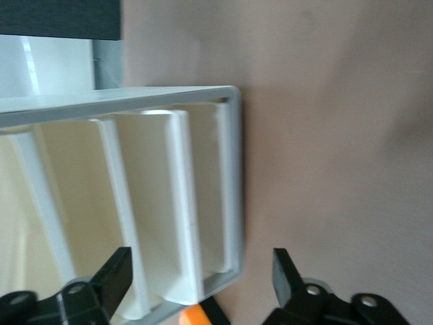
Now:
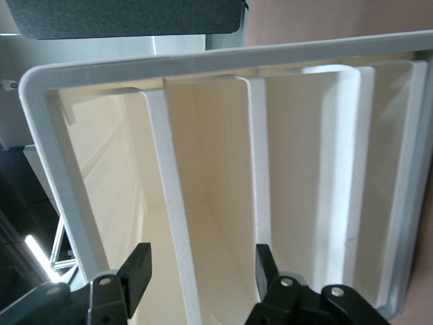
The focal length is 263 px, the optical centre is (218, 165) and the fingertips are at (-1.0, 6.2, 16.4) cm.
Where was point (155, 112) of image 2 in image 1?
[25, 151]
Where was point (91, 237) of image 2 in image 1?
out of view
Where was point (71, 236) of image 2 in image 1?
out of view
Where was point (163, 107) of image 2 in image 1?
[31, 146]
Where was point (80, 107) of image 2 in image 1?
out of view
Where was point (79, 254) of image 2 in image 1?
out of view
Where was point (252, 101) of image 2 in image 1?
[106, 135]
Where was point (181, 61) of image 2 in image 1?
[41, 115]
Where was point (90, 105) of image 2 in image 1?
out of view
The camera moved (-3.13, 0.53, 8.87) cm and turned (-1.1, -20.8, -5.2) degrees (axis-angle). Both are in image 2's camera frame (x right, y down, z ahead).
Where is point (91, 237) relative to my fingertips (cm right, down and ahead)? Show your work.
In image 1: out of view, so can't triangulate
Depth by eye ≈ 17.5 cm
Right of the camera = (x − centre x) × depth / focal length = (91 − 218) × 17.5 / 263 = -8.5 cm
Down from the camera = (y − centre y) × depth / focal length = (237 − 165) × 17.5 / 263 = 4.8 cm
Offset = (right, down, depth) − fingertips = (-8.5, 4.8, 17.5) − (-1.0, 6.2, 16.4) = (-7.5, -1.4, 1.1) cm
If I closed now, would that point be between the fingertips? no
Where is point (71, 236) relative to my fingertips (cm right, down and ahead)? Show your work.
In image 1: out of view, so can't triangulate
Depth by eye ≈ 16.6 cm
Right of the camera = (x − centre x) × depth / focal length = (71 − 218) × 16.6 / 263 = -9.3 cm
Down from the camera = (y − centre y) × depth / focal length = (236 − 165) × 16.6 / 263 = 4.5 cm
Offset = (right, down, depth) − fingertips = (-9.3, 4.5, 16.6) − (-1.0, 6.2, 16.4) = (-8.3, -1.7, 0.2) cm
If I closed now, would that point be between the fingertips? no
